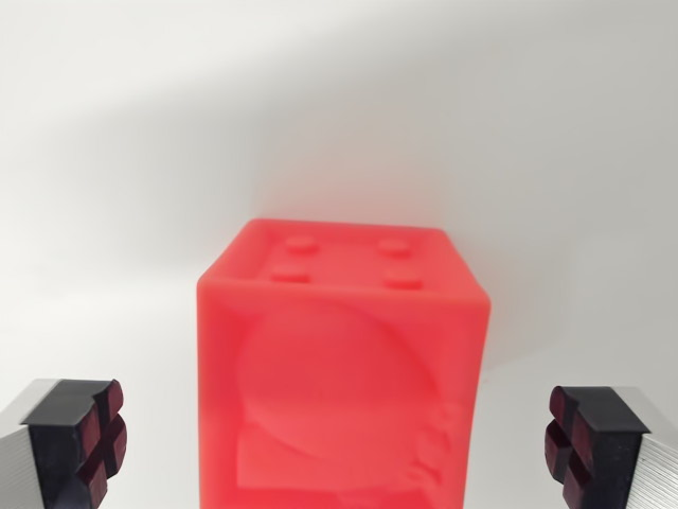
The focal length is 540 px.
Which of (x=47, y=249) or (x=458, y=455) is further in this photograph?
(x=47, y=249)

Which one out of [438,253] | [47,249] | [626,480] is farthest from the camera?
[47,249]

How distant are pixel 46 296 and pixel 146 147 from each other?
53 millimetres

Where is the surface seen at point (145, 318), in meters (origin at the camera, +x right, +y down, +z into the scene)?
(-0.058, 0.018, 0.155)

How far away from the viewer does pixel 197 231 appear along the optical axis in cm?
14.8

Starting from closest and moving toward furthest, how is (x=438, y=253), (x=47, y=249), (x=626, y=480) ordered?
(x=626, y=480) < (x=438, y=253) < (x=47, y=249)

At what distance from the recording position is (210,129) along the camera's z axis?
0.140 m

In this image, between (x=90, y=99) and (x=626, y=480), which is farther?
(x=90, y=99)

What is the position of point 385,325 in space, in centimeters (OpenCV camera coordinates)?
(0.7, 1.3, 10.2)

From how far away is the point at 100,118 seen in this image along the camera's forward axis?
0.139 metres

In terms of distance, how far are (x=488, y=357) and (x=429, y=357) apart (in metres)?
0.061

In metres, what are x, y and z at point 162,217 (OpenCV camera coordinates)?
(-0.050, -0.010, 0.147)

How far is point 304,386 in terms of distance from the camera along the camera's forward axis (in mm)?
105

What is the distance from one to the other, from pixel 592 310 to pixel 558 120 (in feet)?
0.179

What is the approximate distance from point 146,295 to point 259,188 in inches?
1.79

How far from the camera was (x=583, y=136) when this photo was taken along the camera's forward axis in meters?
0.140

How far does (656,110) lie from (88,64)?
14.4cm

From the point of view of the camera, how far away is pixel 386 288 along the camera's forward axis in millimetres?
104

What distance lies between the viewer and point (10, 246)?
0.149 m

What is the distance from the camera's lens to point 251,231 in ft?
0.445

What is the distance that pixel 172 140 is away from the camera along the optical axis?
141 millimetres

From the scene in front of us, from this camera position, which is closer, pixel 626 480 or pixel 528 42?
pixel 626 480

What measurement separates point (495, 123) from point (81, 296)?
12.3 centimetres
